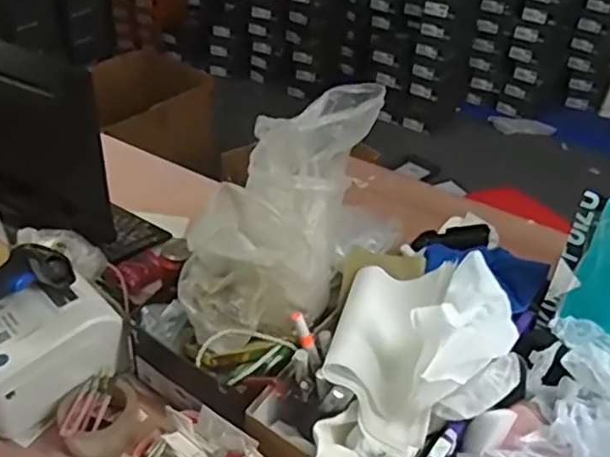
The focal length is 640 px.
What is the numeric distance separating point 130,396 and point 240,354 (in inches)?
6.07

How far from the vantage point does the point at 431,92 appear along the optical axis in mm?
2810

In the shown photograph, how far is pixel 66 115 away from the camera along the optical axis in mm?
1046

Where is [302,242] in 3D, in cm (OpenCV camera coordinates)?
(-0.4, 1.7, 77.1)

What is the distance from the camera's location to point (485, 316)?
74.7 cm

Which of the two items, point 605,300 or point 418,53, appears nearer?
point 605,300

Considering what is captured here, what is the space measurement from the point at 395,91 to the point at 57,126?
6.565 ft

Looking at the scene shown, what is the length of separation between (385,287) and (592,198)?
0.287 metres

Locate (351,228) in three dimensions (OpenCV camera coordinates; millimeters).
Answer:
(69, -1, 974)

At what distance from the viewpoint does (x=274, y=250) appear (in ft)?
2.567

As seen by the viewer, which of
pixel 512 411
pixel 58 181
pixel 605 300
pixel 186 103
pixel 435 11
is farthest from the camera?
pixel 435 11

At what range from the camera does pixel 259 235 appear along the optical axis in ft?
2.651

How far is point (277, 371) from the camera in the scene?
79.6cm

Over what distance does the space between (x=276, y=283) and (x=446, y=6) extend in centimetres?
217.2

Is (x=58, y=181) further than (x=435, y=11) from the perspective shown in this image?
No

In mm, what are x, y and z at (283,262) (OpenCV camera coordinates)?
(-26, 41, 774)

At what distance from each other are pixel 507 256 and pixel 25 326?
65.1 cm

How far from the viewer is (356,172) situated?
1360 millimetres

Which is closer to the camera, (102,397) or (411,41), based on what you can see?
(102,397)

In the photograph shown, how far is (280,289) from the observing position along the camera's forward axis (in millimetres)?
793

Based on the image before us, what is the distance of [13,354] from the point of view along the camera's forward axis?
0.778 metres

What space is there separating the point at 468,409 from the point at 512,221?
60.5 centimetres

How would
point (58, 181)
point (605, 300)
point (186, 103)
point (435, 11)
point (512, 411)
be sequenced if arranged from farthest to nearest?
1. point (435, 11)
2. point (186, 103)
3. point (58, 181)
4. point (605, 300)
5. point (512, 411)
